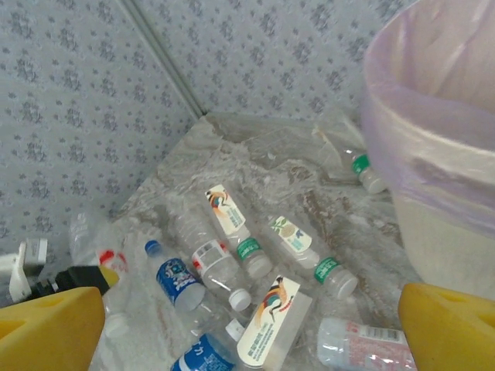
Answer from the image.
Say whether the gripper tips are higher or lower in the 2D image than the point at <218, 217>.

lower

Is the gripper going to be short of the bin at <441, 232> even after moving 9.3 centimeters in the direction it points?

yes

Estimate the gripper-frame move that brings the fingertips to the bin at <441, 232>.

right: 16.2 centimeters, then down: 7.2 centimeters, then forward: 14.2 centimeters

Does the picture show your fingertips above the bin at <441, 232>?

no

